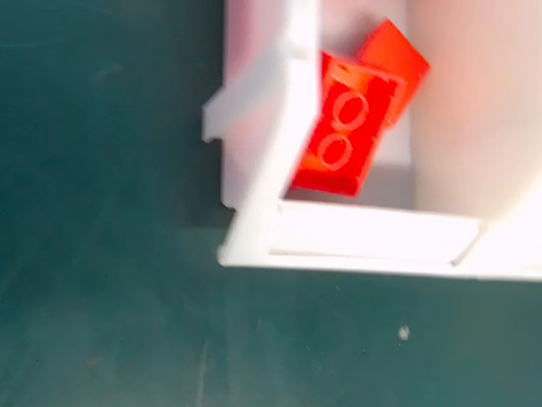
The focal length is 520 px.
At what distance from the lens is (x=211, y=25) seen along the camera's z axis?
0.226 meters

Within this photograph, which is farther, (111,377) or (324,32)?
(324,32)

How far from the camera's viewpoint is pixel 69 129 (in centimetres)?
19.3

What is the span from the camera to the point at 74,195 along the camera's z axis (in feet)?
0.626

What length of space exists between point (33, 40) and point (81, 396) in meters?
0.128

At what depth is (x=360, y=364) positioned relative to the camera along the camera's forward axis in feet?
0.788

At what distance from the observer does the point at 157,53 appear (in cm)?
21.3

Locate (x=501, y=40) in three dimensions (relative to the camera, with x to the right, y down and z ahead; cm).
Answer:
(9.0, -6.1, 22.4)

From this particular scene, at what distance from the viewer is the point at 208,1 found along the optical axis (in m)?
0.227

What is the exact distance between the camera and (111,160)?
0.653ft

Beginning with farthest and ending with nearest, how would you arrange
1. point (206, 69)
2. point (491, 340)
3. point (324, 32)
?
1. point (491, 340)
2. point (324, 32)
3. point (206, 69)

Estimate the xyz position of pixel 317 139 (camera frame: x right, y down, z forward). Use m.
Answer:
(0.016, -0.022, 0.206)

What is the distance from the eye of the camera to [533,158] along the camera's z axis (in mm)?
209

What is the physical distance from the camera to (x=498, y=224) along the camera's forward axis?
0.220m

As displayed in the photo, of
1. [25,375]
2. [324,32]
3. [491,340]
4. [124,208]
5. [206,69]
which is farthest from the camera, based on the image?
[491,340]

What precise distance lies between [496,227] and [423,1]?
111 millimetres

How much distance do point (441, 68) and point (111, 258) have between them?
170mm

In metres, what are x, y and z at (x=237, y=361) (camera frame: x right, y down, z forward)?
(-0.015, 0.061, 0.214)

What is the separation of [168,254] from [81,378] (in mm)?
55

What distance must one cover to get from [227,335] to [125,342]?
4.2 centimetres

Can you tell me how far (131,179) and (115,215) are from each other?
0.60 inches

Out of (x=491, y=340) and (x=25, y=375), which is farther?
(x=491, y=340)

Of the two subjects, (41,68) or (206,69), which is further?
(206,69)
